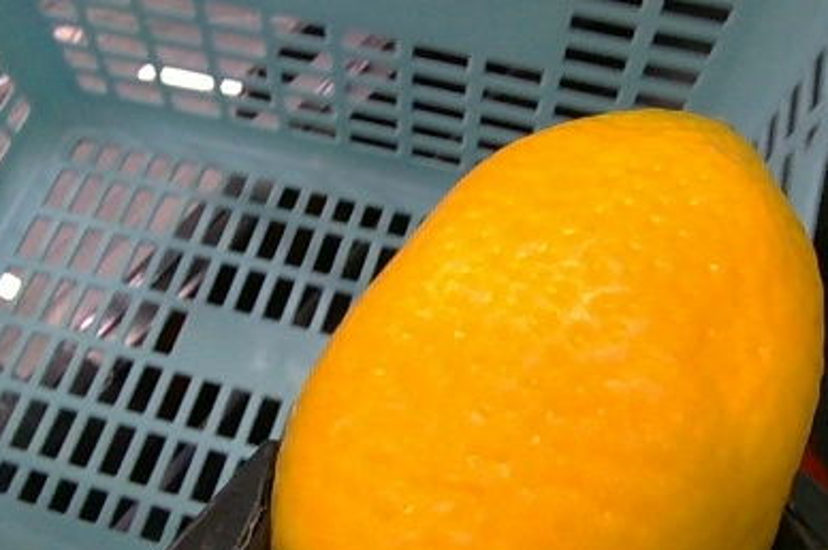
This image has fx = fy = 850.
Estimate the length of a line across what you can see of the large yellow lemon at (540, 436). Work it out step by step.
Physical span ≈ 4.6 cm
Endpoints: (332, 340), (772, 543)
Span in the image = √((772 - 332)² + (543 - 340)²) = 485 px
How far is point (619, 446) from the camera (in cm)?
6.9
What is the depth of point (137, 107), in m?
0.42
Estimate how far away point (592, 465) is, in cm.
6.9
